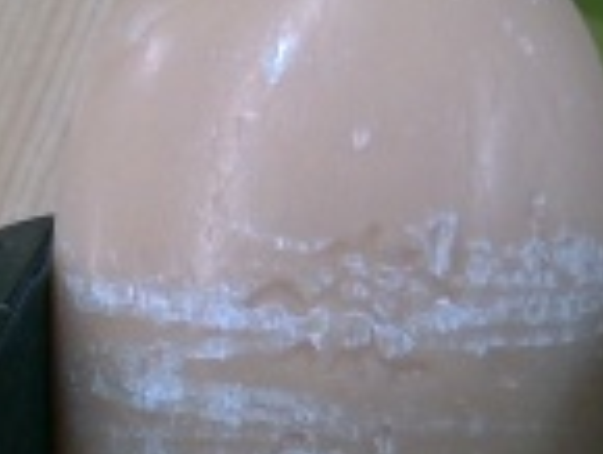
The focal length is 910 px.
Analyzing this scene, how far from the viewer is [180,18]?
0.250 feet

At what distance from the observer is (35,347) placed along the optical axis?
0.247 ft

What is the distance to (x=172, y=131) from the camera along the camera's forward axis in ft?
0.237

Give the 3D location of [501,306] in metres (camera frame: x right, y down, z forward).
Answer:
(0.015, 0.006, 0.070)

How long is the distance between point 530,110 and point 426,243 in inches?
0.57

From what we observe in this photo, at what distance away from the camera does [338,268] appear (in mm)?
69

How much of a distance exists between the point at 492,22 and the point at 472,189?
15mm

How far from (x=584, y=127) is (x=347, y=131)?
20mm

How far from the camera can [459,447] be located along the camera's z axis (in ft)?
0.230

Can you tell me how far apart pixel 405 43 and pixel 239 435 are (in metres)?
0.034

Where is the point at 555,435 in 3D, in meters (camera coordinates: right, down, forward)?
(0.020, 0.017, 0.072)

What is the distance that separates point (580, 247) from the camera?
7.3cm

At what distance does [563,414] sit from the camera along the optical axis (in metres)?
0.072

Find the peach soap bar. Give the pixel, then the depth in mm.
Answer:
[338, 293], 69 mm

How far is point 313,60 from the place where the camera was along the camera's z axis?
7.2 centimetres
